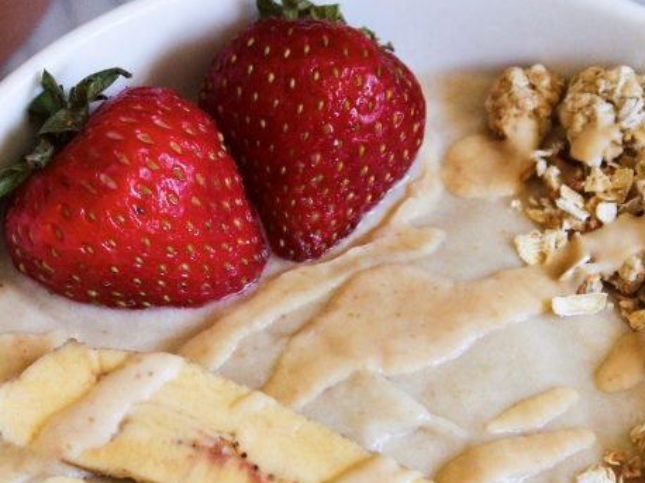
need distance the yellow banana piece at (x=266, y=473) to the strawberry stem at (x=49, y=134)
A) 2.4 inches B) 3.5 inches
A)
What does the red strawberry at (x=128, y=202) measure across?
A) 1.3 inches B) 0.8 inches
A)
What distance separates the yellow banana piece at (x=266, y=473) from the camera?
A) 19.3 inches B) 29.6 inches C) 12.7 inches
C)
